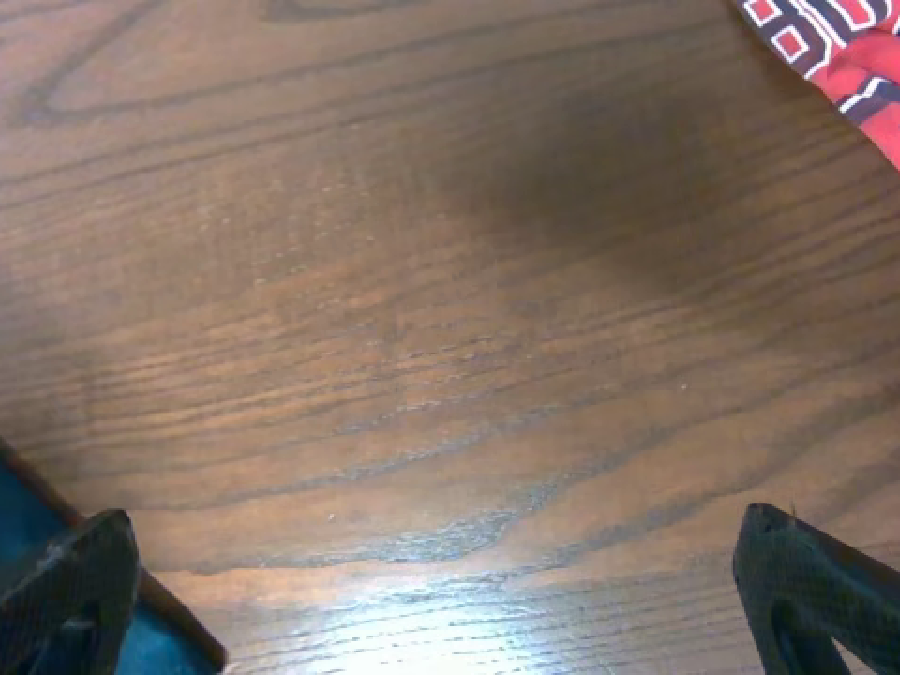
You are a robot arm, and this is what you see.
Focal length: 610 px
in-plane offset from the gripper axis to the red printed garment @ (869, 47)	6 inches right and 3 inches up
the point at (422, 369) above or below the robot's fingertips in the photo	above
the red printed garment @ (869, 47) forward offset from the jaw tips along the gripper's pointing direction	6 inches
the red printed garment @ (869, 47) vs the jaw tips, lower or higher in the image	higher
